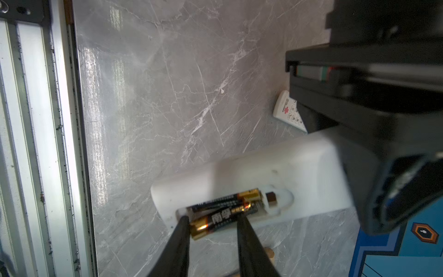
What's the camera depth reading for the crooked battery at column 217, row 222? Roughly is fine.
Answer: About 9 cm.
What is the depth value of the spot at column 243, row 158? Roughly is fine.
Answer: About 9 cm.
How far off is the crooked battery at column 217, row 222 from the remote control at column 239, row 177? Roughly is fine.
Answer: About 3 cm.
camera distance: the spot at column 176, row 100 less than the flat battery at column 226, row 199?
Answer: No.
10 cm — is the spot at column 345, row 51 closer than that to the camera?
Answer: Yes.
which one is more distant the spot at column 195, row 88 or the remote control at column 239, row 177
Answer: The spot at column 195, row 88.
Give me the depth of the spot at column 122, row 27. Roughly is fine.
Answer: About 21 cm.
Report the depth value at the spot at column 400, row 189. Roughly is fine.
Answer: About 8 cm.
